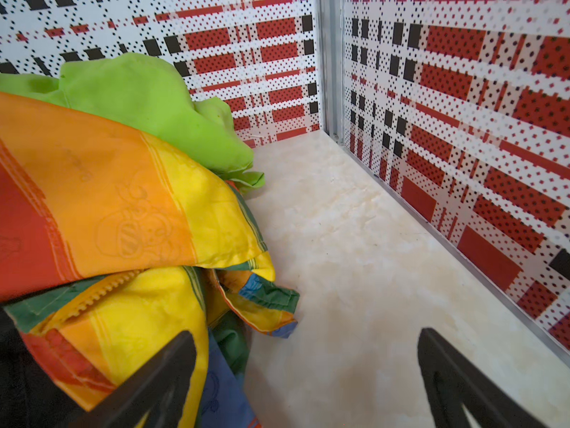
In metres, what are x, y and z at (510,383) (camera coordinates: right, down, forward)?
(0.161, 0.113, 0.157)

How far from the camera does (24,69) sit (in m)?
0.37

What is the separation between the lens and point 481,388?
5.9 cm

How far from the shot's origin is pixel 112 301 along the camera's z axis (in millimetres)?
149

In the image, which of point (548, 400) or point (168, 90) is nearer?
point (548, 400)

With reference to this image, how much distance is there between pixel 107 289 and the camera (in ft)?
0.48

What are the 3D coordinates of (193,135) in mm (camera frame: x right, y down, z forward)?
(-78, -65, 219)

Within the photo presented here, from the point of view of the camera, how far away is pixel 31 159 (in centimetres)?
13.5

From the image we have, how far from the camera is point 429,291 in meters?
0.21

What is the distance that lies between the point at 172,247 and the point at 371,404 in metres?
0.17

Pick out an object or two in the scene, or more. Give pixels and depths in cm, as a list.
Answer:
- rainbow cloth (111, 207): 14.6 cm

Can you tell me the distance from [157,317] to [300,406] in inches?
4.40

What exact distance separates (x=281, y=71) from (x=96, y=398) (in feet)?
1.52

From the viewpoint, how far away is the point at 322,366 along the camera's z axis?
185 mm

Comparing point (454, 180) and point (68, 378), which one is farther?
point (454, 180)

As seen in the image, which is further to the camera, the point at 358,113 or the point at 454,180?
the point at 358,113

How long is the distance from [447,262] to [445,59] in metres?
0.20

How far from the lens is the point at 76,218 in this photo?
0.457ft
